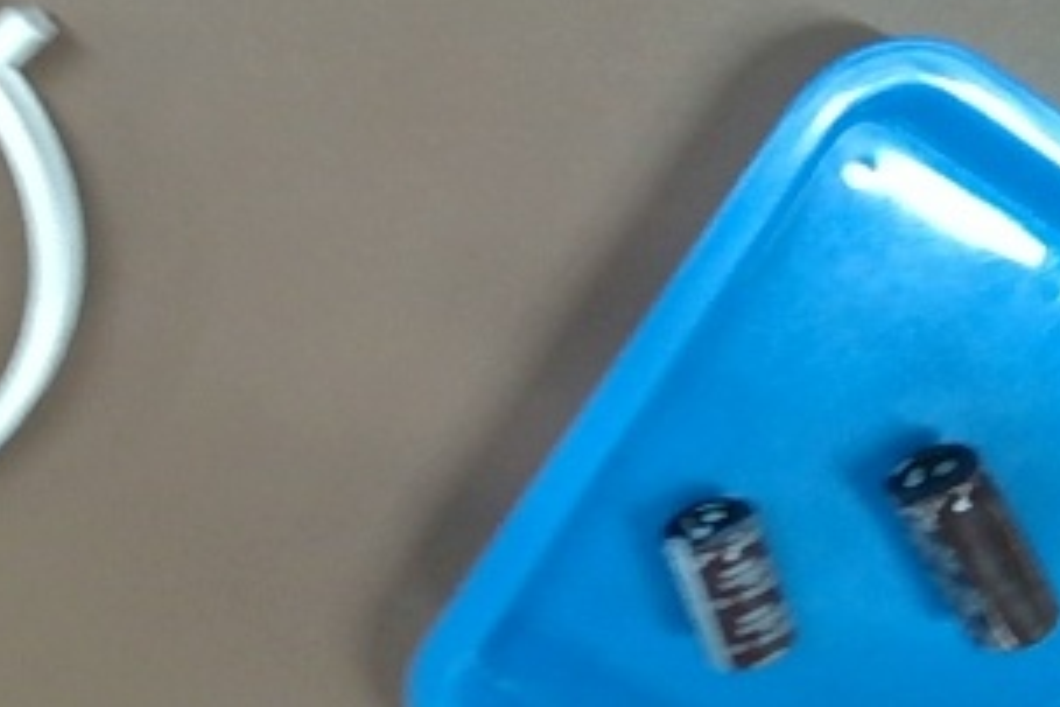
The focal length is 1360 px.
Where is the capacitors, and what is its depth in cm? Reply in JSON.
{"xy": [725, 579], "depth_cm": 40.8}
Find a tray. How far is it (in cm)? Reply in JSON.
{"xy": [568, 694], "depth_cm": 45.2}
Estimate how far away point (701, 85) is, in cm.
39.9
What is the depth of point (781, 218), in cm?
40.6
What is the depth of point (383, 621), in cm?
44.7
